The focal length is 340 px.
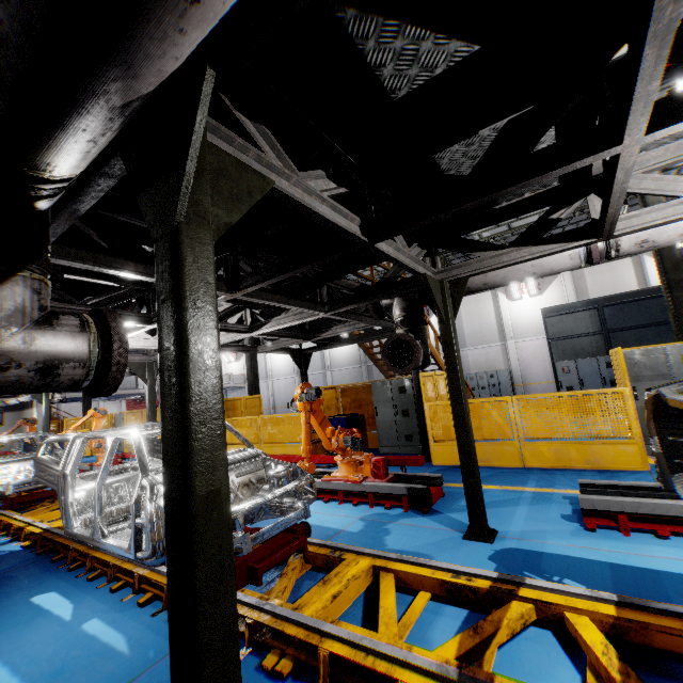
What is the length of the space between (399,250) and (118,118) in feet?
9.71

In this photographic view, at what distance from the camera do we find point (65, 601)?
13.0ft

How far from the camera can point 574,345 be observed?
13984 millimetres

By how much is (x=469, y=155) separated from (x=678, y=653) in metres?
4.27

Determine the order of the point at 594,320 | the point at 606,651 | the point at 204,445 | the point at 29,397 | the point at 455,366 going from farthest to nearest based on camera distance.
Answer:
the point at 29,397, the point at 594,320, the point at 455,366, the point at 606,651, the point at 204,445

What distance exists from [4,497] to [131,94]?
11.4 meters

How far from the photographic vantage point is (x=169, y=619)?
131 centimetres

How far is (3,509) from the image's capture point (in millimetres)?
7715

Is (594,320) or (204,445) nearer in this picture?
(204,445)

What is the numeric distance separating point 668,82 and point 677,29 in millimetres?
454

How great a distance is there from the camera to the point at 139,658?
9.48ft

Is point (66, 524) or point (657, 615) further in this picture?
point (66, 524)

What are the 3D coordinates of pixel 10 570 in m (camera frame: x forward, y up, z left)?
(5.00, -3.35, 4.85)

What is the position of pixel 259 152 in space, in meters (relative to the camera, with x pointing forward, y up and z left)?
(2.17, 1.20, 0.52)

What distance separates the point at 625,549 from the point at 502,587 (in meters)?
1.88

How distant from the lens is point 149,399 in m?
9.03

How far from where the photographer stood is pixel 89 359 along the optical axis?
2039mm

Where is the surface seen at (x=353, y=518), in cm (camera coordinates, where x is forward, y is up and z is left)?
(549, -284, -20)

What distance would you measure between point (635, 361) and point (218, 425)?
895 centimetres

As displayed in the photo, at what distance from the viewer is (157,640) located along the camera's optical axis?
309 cm

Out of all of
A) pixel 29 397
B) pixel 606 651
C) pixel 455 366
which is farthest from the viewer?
pixel 29 397

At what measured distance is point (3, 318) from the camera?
5.75 feet

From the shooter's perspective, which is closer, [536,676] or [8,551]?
[536,676]
